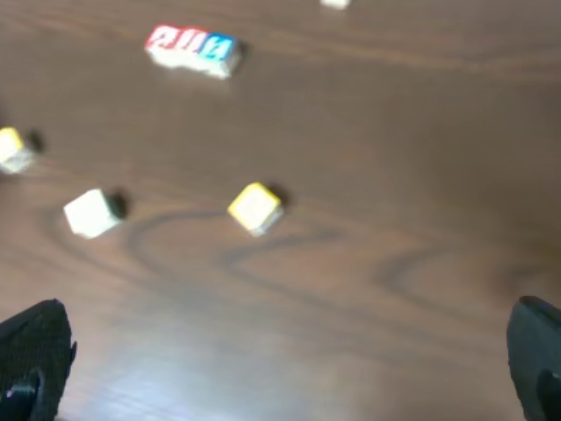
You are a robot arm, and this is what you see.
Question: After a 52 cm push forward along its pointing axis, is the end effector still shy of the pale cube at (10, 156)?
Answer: No

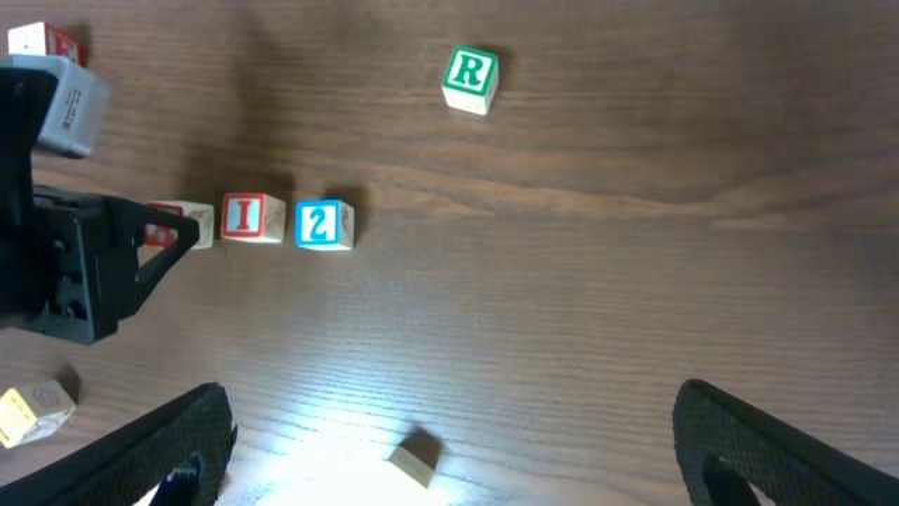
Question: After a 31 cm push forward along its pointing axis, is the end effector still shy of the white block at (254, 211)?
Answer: No

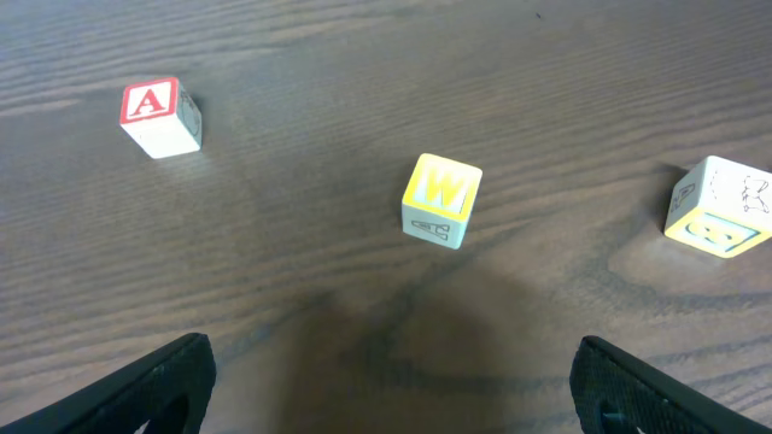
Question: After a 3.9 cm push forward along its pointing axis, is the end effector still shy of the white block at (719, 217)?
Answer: Yes

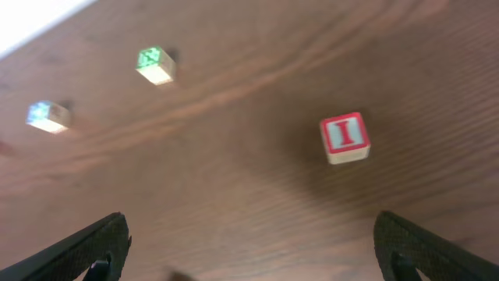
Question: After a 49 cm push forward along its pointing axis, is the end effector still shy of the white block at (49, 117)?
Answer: No

